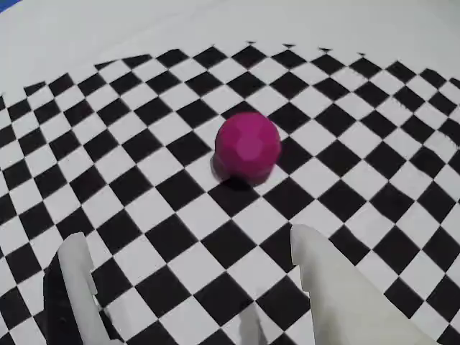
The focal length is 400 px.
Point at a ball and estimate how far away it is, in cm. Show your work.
Location: (248, 143)
Edge pixels: (216, 136), (280, 153)
Size in pixels = √((280 - 216)² + (153 - 136)²) = 66 px
Physical size ≈ 3.3 cm
Distance = focal length · physical size / size in pixels = 400 · 3.3 / 66 = 20.0 cm
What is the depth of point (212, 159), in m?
0.22
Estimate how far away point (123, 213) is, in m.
0.20
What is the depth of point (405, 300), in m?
0.17
